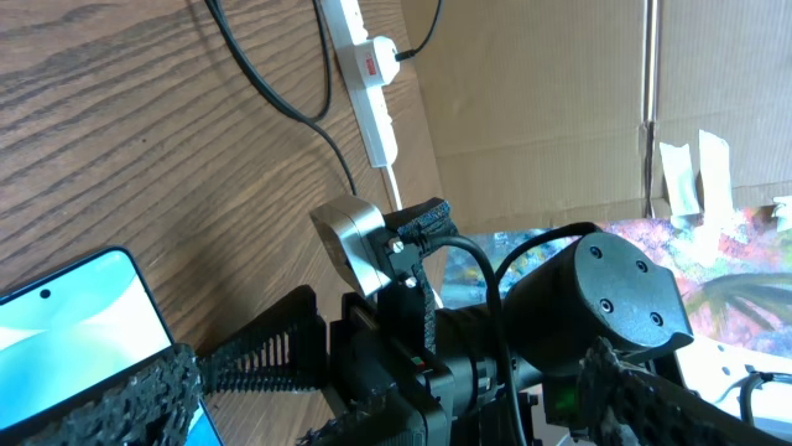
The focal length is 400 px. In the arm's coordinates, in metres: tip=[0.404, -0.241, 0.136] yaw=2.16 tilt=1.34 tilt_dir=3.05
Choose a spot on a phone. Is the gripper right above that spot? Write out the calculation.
Phone: pixel (83, 327)
Where the gripper would land: (13, 369)
Offset right in the picture ≈ 0.019 m
Offset up in the picture ≈ 0.017 m
Picture right, in the arm's axes = (cos(yaw), sin(yaw)) = (cos(2.16), sin(2.16)) = (-0.556, 0.831)
Picture up, in the arm's axes = (-sin(yaw), cos(yaw)) = (-0.831, -0.556)
Move = offset right * picture right + offset up * picture up = 0.019 * (-0.556, 0.831) + 0.017 * (-0.831, -0.556) = (-0.025, 0.006) m
Goal = tip + move = (0.404, -0.241) + (-0.025, 0.006) = (0.379, -0.235) m
Distance to move = sqrt((-0.025)^2 + 0.006^2) = 0.026 m
Lined up (within 0.02 m)? 0.026 >= 0.02, so no
